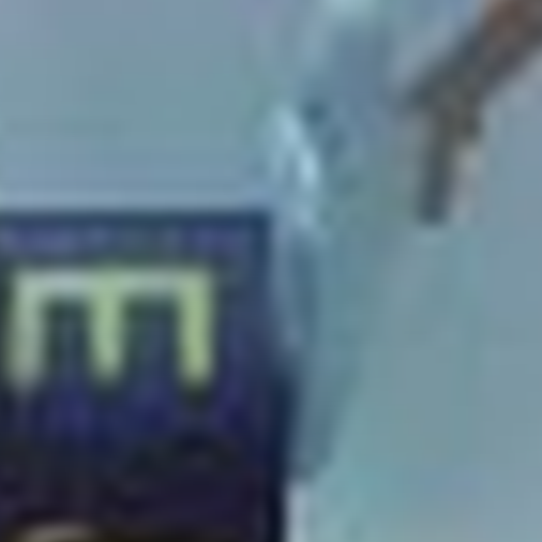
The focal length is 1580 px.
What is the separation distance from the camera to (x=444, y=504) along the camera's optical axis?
35.3cm

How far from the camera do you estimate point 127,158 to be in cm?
32.8

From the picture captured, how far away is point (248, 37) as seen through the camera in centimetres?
31.2

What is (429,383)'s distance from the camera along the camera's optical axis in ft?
1.109

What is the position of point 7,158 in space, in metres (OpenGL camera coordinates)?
(-0.055, 0.024, -0.332)

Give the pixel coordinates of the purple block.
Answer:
(127, 414)

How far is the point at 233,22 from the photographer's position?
311 mm

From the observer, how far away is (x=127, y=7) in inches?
12.33

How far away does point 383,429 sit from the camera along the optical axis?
0.345 meters

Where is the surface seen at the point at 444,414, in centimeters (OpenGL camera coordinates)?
(3.7, -3.1, -34.1)

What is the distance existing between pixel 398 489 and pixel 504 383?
36 millimetres

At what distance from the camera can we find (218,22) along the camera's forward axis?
31.2 cm
